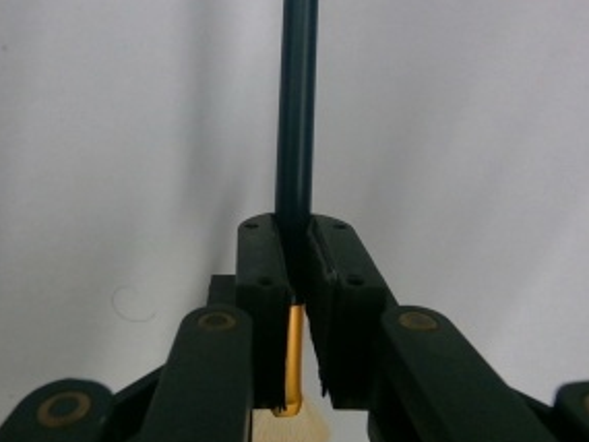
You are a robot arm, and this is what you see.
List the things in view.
A black gripper, a dark-handled brush with a gold-coloured metal part, and a whitish surface.
How much further from the camera does pixel (x=153, y=77) appear to be than pixel (x=118, y=434)? Measure in centimeters. Round it. Digits only.
6
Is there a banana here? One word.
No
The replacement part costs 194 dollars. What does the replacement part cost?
194 dollars
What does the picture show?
A black robotic gripper holds what looks like a paintbrush with a dark handle over a pale surface.
